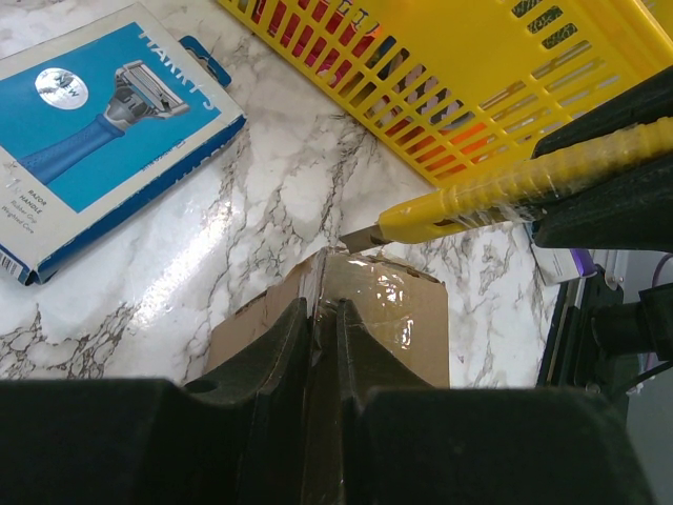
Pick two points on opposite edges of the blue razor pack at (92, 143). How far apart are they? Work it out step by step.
Real size: about 12.1 cm
Edge pixels: (23, 52), (140, 207)
Apparent size = sqrt((140 - 23)^2 + (207 - 52)^2) = 194 px
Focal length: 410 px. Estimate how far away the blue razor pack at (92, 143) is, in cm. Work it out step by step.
Distance from the camera = focal length * real size / apparent size = 410 * 12.1 / 194 = 25.6 cm
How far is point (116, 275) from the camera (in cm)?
28.1
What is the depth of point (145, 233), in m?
0.299
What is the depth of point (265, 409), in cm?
6.5
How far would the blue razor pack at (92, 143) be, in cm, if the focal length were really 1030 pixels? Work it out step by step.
Distance from the camera = focal length * real size / apparent size = 1030 * 12.1 / 194 = 64.2 cm
